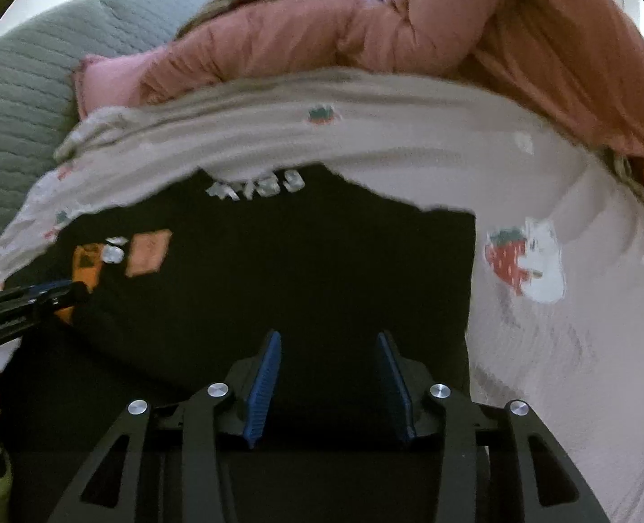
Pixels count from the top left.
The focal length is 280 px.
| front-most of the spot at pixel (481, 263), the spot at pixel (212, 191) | The spot at pixel (481, 263). |
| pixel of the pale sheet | (556, 334) |
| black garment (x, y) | (308, 266) |
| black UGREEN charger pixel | No black UGREEN charger visible. |
